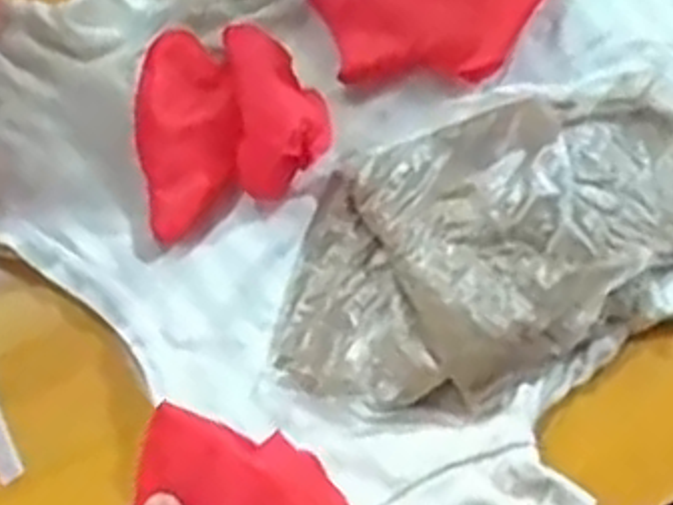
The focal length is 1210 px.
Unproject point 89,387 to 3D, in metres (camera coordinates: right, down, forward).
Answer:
(-0.093, 0.051, 0.455)

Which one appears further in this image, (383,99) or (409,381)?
(383,99)

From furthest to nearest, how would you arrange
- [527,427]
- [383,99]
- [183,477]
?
[383,99] → [527,427] → [183,477]

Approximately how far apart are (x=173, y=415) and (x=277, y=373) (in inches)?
4.29

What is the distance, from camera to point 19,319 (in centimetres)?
46.3

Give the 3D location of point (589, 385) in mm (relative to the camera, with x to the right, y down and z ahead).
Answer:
(93, 49, 456)

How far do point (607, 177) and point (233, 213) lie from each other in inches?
5.87

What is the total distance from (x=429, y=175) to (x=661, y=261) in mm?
94

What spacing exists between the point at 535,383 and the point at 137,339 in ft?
0.48

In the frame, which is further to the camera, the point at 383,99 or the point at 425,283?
the point at 383,99

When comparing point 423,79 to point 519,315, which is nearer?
point 519,315

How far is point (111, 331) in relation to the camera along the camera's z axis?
18.03 inches

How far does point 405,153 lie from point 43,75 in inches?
6.14

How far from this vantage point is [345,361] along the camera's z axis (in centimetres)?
44.9

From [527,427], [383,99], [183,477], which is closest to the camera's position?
[183,477]

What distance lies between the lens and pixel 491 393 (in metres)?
0.44

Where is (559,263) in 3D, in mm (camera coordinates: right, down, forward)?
(82, 4, 452)

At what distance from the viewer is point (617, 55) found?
51.6 cm

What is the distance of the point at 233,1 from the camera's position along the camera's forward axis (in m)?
0.52

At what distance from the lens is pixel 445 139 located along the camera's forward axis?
48.6 centimetres

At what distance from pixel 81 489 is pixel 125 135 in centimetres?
14.2

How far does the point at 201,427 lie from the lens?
345 millimetres

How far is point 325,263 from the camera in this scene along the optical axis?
1.534 feet
